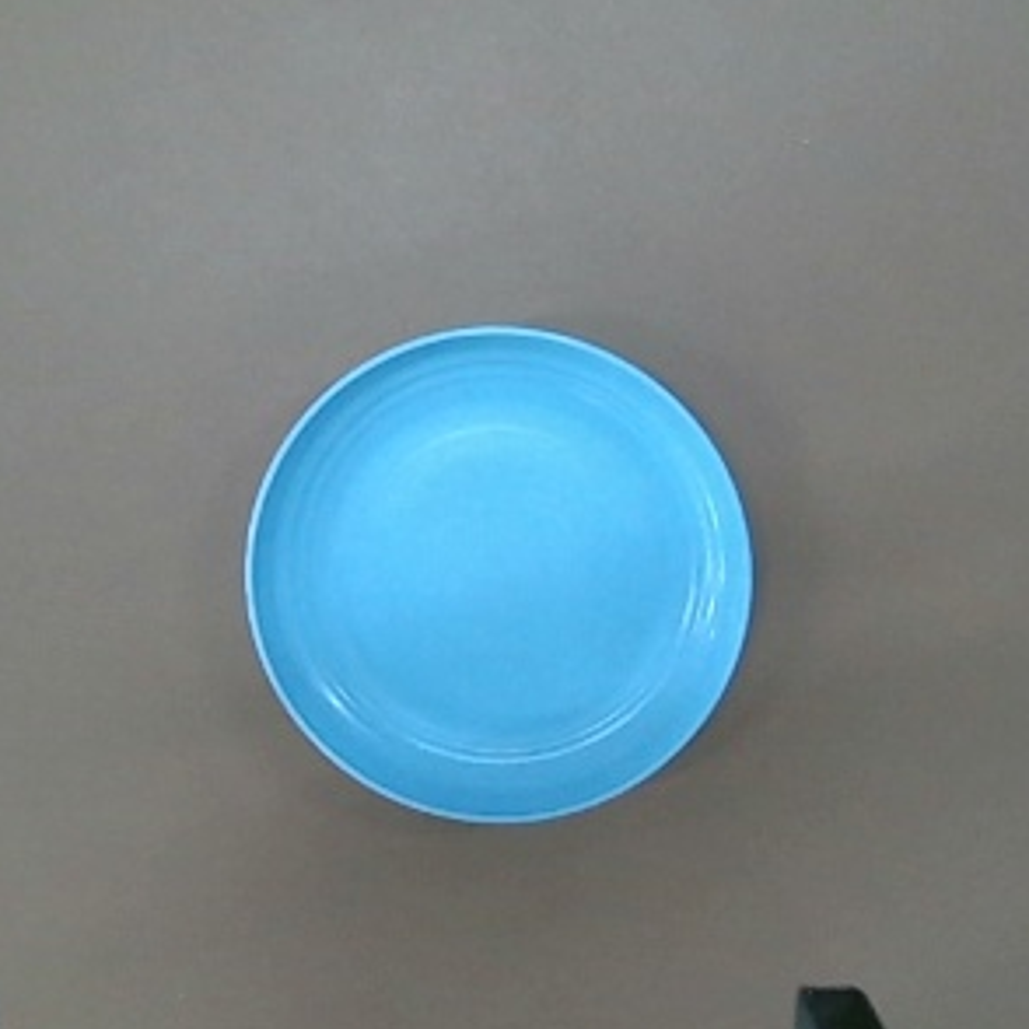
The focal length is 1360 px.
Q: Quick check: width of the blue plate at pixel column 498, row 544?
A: 19.7 centimetres
